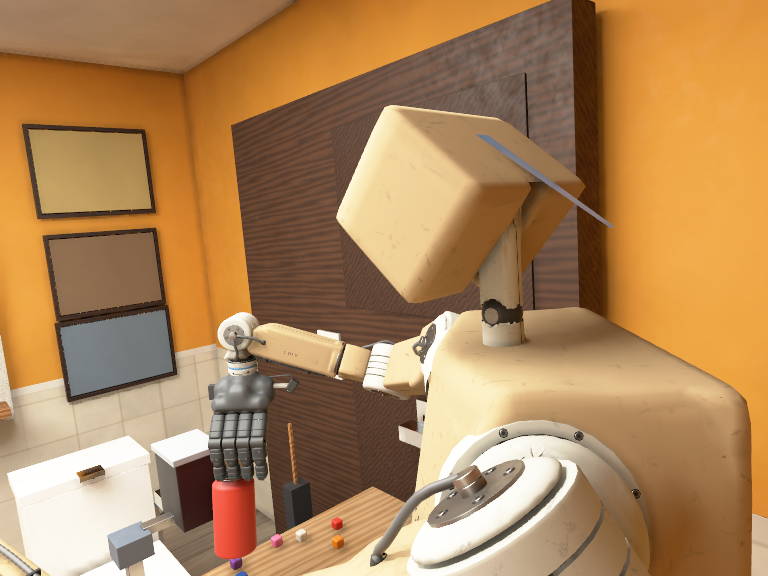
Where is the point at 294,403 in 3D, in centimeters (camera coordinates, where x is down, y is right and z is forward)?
(50.8, -39.3, 232.3)

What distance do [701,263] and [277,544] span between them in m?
1.269

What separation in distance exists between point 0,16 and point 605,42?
2240mm

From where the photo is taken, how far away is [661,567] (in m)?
0.323

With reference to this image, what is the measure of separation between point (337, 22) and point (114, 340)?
1.989m

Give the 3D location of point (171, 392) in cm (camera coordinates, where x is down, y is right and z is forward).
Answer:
(60.6, -123.2, 306.6)

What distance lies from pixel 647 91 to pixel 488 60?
38.3cm

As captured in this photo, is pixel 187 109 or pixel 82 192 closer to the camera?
pixel 82 192

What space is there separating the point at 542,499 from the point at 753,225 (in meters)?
1.129

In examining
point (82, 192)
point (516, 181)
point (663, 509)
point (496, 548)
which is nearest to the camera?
point (496, 548)

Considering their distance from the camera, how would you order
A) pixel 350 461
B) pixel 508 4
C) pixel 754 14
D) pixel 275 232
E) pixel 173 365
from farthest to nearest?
pixel 173 365, pixel 275 232, pixel 350 461, pixel 508 4, pixel 754 14

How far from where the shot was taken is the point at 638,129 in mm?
1237

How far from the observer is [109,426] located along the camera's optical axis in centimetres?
285.2

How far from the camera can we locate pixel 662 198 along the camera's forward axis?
1.220 meters

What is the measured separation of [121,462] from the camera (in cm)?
194.8

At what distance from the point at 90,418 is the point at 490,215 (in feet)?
9.759

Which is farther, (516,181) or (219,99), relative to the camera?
(219,99)

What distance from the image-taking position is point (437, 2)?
1.614 m

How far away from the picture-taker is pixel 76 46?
2.458 meters

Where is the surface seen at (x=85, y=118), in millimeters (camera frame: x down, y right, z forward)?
(-866, -1525, 2700)

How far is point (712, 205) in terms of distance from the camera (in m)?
1.147

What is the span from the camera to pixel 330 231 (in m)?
1.940

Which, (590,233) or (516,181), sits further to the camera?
(590,233)
